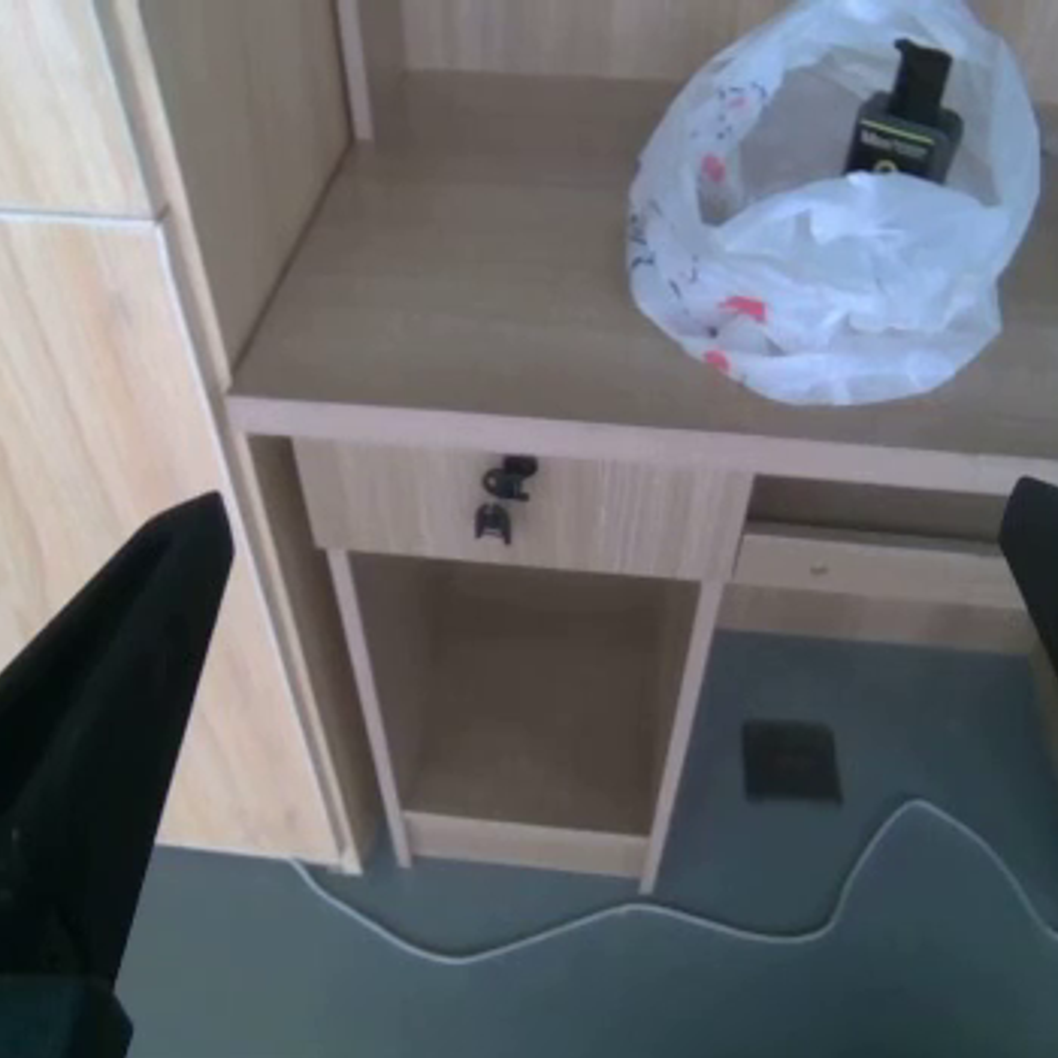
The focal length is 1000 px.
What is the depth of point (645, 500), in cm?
58.2
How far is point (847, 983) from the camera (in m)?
0.953
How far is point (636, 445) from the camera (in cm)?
53.7
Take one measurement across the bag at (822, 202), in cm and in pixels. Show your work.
Actual size ≈ 22.3 cm
Edge pixels: (630, 202), (1035, 202)
Size in pixels = 1035 − 630 = 405 px
